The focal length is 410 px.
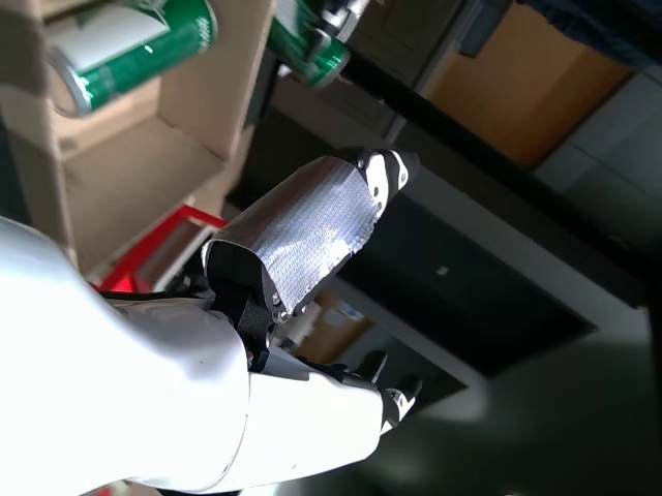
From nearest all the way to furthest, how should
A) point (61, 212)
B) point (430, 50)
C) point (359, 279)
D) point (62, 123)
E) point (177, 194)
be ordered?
point (61, 212)
point (62, 123)
point (177, 194)
point (430, 50)
point (359, 279)

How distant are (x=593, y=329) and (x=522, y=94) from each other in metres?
1.278

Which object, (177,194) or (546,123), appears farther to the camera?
(546,123)

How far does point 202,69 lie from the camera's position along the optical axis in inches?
13.86

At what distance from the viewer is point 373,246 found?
2.537 meters

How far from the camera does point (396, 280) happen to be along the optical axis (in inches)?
102.95

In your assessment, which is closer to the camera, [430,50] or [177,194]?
[177,194]

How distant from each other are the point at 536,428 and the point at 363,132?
2.360 meters

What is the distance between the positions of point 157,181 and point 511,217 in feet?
6.362

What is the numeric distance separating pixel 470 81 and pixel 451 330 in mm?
1503

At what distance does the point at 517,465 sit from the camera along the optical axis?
3172 millimetres

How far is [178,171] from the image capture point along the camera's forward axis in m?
0.379

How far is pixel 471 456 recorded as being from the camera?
3.376 m

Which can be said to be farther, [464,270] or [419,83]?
[464,270]

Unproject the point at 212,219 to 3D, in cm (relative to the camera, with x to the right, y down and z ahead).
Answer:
(-38.2, -9.9, 127.4)

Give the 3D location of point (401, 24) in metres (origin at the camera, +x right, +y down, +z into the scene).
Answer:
(0.283, -0.952, 1.693)

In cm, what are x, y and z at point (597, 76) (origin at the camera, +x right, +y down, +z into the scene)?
(115.3, -76.5, 176.5)

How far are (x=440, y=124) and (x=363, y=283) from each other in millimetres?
2118

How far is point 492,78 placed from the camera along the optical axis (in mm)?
1960

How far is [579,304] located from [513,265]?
0.386 m

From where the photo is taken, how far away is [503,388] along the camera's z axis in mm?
2731

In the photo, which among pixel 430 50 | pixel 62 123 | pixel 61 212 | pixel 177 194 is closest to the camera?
pixel 61 212

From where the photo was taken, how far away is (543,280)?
2.091 meters
